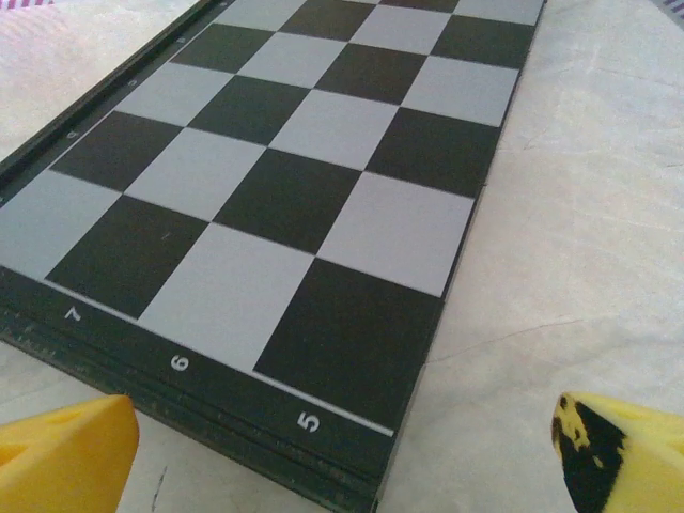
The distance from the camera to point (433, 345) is 15.4 cm.
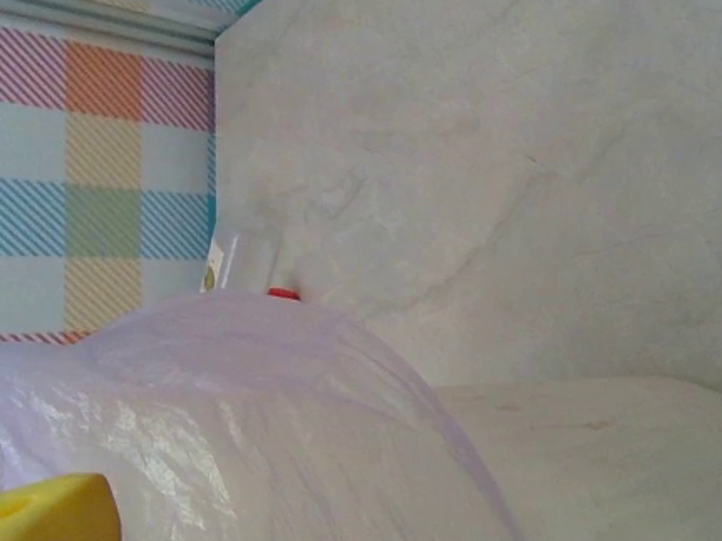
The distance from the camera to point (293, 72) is 68.3 cm.
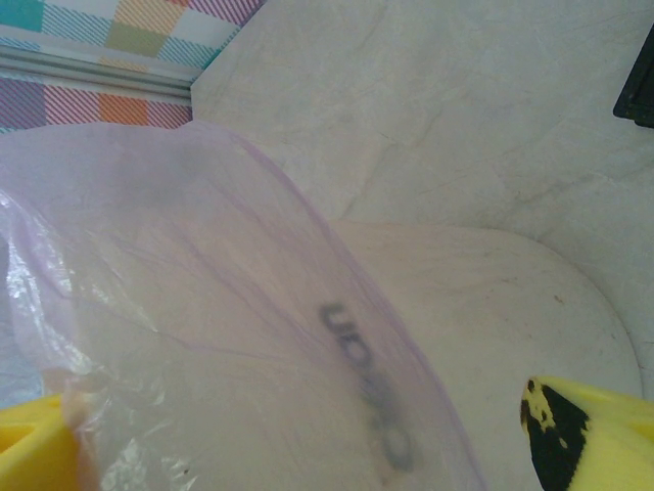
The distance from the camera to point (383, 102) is 40.8 cm.
